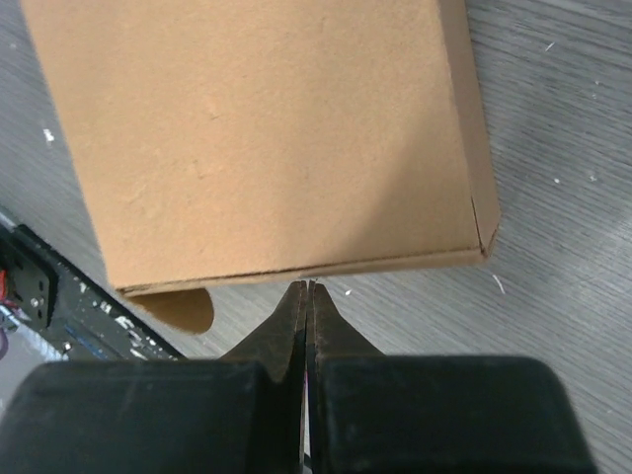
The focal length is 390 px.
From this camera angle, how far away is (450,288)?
0.188 m

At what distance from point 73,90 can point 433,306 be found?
20.1 centimetres

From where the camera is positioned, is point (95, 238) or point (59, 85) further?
point (95, 238)

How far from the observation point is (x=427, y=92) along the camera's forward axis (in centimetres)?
11.5

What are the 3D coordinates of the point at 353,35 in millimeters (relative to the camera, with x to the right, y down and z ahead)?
(13, -64, 119)

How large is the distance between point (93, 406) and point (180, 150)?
0.142 metres

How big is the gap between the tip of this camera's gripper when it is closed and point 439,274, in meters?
0.076

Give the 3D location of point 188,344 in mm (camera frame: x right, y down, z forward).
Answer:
(-93, 78, 293)

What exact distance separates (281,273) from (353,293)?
0.241ft

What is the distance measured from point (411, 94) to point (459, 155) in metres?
0.023

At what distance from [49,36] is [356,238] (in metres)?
0.170

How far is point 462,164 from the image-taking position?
11.5cm

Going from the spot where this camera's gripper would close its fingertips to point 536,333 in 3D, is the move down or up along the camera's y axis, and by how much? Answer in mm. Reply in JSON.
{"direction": "down", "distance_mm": 24}

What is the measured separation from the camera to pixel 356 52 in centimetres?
12.0

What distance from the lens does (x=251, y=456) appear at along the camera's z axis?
0.123 ft

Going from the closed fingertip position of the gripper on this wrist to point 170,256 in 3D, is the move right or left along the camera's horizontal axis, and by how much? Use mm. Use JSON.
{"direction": "left", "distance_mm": 61}

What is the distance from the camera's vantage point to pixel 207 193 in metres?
0.158

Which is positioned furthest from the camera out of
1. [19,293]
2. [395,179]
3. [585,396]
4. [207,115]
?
[19,293]

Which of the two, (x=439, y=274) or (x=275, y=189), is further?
(x=439, y=274)

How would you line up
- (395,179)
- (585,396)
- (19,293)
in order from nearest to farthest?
(395,179)
(585,396)
(19,293)

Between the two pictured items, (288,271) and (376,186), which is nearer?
(376,186)

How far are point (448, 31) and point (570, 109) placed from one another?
0.066 meters

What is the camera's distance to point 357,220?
0.133 metres

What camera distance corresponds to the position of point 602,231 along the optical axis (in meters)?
0.153

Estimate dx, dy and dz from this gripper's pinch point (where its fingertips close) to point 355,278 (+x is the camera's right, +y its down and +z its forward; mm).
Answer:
(26, 2, 62)

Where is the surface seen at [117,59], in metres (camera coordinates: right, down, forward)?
(-0.082, -0.077, 0.162)

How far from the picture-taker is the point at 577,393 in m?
0.174
